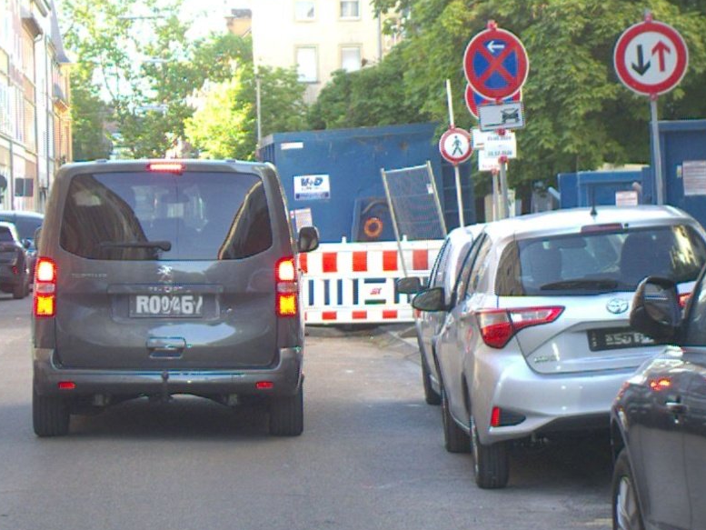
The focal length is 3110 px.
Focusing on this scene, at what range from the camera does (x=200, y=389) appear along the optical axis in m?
20.2

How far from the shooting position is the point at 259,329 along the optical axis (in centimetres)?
2043

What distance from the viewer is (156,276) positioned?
66.8 feet

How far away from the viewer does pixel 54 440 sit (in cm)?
2094

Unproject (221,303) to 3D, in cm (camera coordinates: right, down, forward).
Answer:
(-86, 25, 2027)

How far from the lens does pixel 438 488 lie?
1764 cm

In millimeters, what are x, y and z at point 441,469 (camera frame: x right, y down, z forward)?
(537, 1235, 18999)

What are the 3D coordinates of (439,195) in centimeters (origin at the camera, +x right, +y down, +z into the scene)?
(112, -90, 4020)

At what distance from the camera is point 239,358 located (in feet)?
66.8

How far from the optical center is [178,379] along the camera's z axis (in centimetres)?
2029

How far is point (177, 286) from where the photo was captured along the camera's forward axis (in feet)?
66.8

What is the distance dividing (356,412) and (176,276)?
3.84 metres

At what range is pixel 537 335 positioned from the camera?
56.4 ft
